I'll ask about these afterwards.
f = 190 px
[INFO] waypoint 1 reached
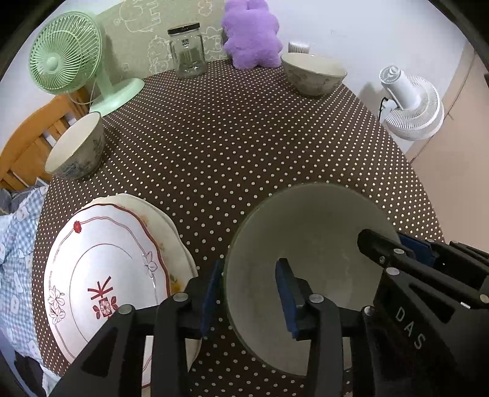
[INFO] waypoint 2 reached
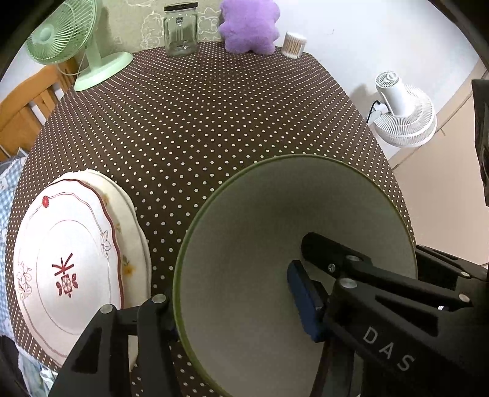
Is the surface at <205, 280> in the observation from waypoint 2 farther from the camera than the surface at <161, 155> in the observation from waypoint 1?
no
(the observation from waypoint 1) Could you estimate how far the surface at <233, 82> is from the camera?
approx. 12.6 inches
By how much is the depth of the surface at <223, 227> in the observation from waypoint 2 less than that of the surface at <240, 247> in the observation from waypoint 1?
1.1 inches
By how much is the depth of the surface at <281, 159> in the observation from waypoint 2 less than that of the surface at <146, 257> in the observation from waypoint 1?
1.5 inches
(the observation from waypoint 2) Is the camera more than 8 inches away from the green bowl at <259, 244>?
no
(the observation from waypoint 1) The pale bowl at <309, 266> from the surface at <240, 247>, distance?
approx. 2.5 inches
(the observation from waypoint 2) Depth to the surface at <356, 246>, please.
approx. 4.1 inches
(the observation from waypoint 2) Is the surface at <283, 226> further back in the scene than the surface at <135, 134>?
no
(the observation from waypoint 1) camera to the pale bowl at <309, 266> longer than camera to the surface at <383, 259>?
yes
